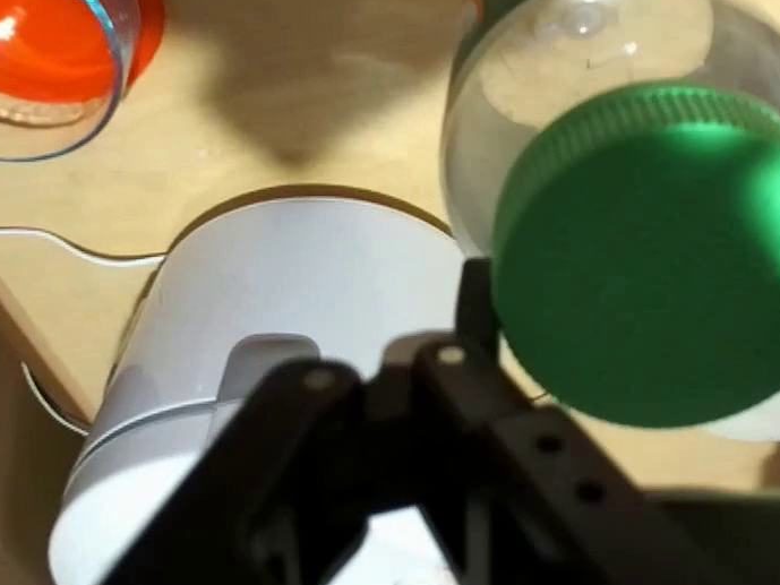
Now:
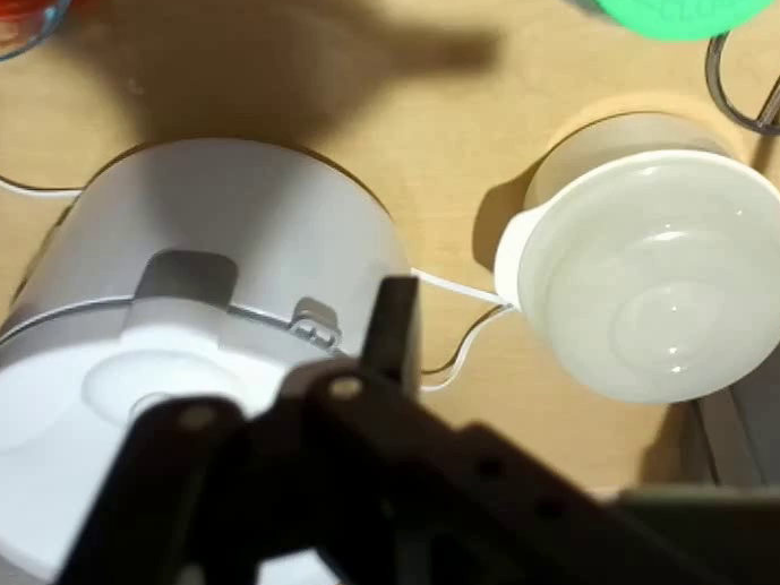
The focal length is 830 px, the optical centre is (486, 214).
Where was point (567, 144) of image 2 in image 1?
hidden
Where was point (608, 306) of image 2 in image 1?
hidden
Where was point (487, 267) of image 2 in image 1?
hidden
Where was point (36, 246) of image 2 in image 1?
[128, 310]
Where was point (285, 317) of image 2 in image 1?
hidden
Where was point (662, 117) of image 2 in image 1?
hidden
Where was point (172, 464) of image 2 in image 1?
on the gripper
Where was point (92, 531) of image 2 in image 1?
on the gripper
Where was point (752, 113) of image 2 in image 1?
out of view
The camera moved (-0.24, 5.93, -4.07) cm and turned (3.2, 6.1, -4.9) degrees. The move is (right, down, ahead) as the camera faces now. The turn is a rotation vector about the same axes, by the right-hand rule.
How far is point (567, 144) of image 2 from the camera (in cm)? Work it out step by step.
Same point in image 1: hidden, so can't triangulate
Depth: about 63.6 cm
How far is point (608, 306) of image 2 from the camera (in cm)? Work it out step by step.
Same point in image 1: hidden, so can't triangulate
Depth: about 55.9 cm
